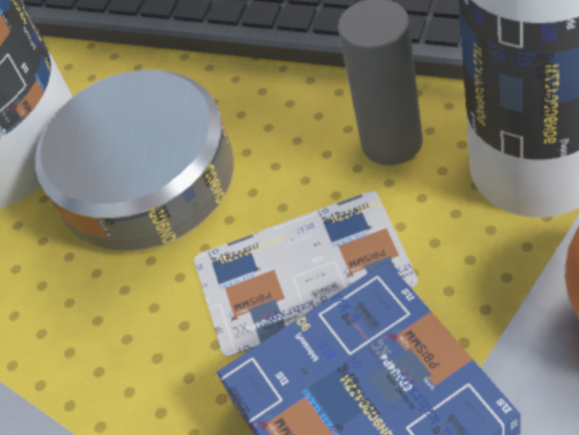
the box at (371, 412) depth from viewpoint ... 35.7 cm
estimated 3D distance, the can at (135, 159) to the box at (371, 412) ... 15.7 cm
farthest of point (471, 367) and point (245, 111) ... point (245, 111)
